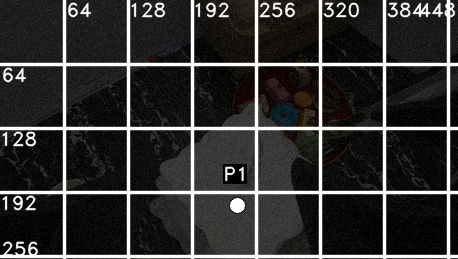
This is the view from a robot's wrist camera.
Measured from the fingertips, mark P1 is 12.7 cm away.
